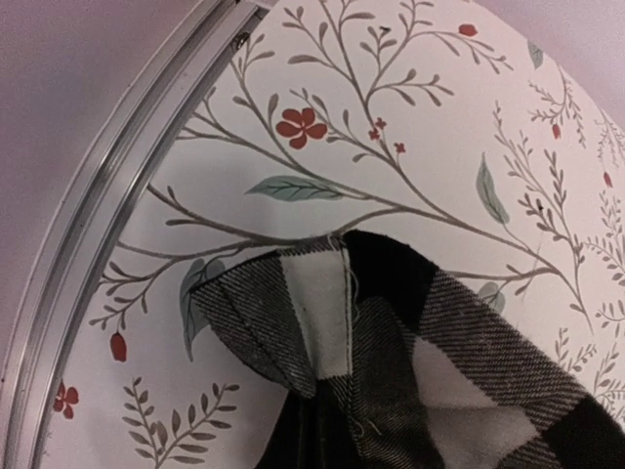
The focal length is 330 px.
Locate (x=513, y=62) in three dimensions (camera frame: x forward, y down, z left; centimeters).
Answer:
(12.2, -7.8, -9.5)

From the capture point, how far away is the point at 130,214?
0.102 metres

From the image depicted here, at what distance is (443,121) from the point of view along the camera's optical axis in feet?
0.373

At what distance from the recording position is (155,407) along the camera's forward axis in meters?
0.094

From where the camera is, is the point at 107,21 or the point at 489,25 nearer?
the point at 107,21

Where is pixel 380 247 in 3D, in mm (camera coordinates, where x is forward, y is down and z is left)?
(105, 6, -23)

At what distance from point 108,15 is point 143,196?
8.3 cm

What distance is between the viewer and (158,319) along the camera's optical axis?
0.319 feet

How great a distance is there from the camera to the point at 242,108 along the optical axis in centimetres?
10.7

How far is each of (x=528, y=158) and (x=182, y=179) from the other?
0.441ft

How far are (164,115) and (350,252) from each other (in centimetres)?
8.7

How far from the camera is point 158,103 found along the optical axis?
11.9 cm

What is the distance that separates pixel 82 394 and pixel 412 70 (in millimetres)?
174

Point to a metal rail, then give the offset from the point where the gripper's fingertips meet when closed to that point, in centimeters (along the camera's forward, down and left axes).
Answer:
[107,234], offset (1.3, -5.0, 7.4)

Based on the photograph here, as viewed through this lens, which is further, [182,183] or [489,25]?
[489,25]

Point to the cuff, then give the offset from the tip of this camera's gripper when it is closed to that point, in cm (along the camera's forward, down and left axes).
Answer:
(322,322), offset (0.5, -2.4, -0.4)

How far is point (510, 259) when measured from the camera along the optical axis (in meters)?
0.110

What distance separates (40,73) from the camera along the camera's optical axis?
88 mm
